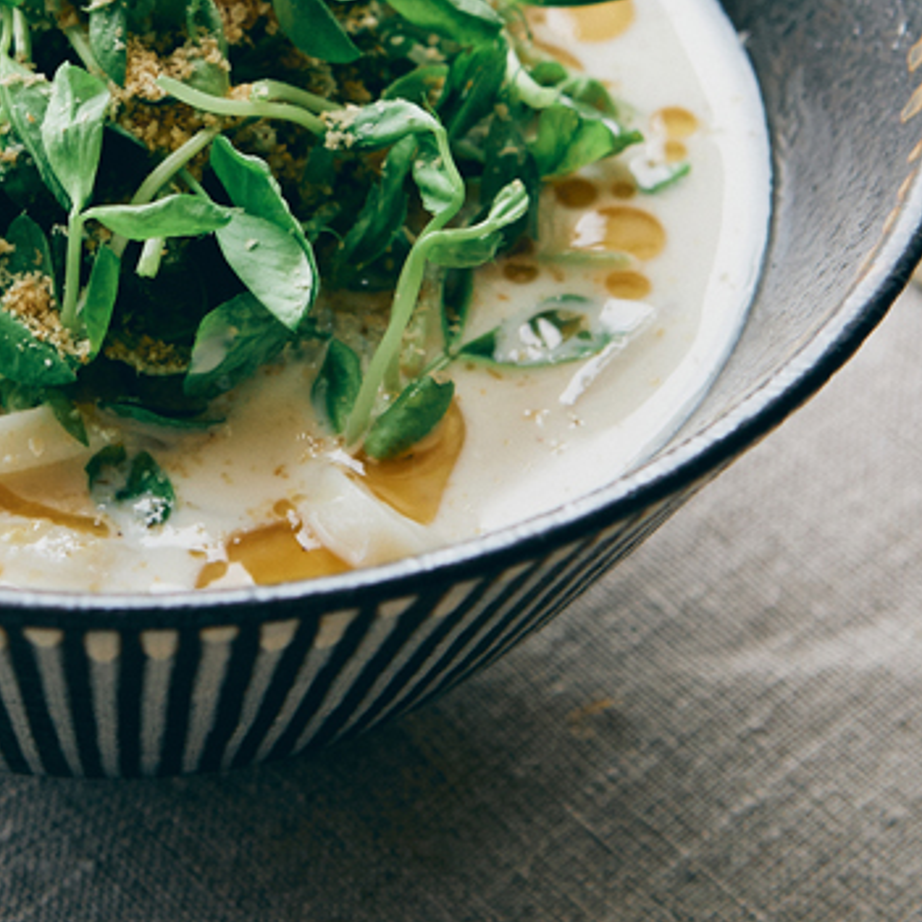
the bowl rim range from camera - 27.6 centimetres
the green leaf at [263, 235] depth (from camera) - 31.8 centimetres
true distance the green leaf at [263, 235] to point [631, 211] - 6.8 centimetres
